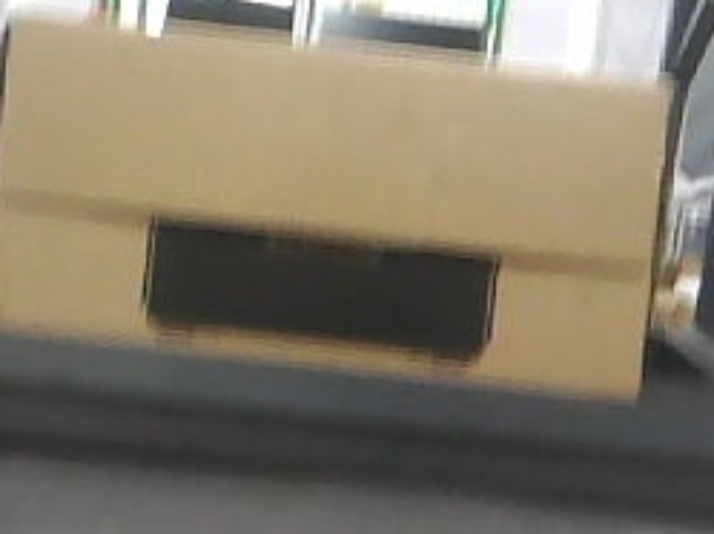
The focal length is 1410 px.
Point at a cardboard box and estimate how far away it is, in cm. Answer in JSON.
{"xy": [397, 213], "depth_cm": 95.9}
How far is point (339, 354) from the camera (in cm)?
96.6
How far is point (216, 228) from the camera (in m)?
0.96
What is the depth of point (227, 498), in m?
0.90
